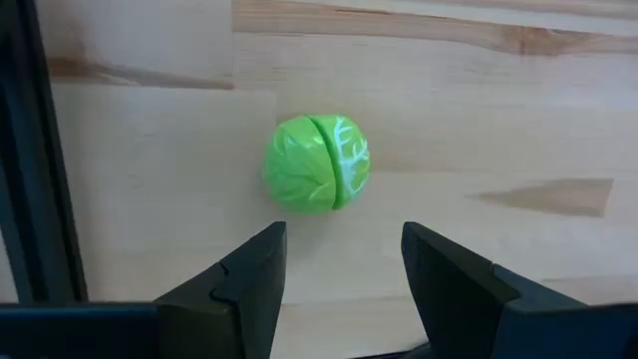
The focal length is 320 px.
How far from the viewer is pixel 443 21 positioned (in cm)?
17.8

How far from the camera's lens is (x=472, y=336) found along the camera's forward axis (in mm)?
67

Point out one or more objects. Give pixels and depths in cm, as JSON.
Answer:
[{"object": "green toy cabbage", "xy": [316, 165], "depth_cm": 14.9}, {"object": "black frame rail", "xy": [30, 150], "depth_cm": 14.5}]

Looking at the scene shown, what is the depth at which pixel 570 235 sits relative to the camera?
0.804 feet

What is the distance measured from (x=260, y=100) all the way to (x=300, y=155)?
4.5 cm

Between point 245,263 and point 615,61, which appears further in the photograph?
point 615,61

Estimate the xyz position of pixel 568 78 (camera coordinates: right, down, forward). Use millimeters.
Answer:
(158, -67, 204)

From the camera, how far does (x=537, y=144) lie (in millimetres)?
215

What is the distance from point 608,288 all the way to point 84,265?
39.1 centimetres

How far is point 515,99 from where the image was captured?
20.1 cm

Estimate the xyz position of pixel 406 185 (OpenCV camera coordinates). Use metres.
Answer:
(0.054, 0.002, 0.205)

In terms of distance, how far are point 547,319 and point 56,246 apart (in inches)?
7.95

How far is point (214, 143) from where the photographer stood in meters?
0.175

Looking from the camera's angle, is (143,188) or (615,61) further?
(615,61)

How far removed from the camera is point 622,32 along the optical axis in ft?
0.662

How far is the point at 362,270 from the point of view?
8.56 inches

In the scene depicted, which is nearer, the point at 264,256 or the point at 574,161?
the point at 264,256

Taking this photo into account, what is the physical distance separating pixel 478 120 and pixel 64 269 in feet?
0.817
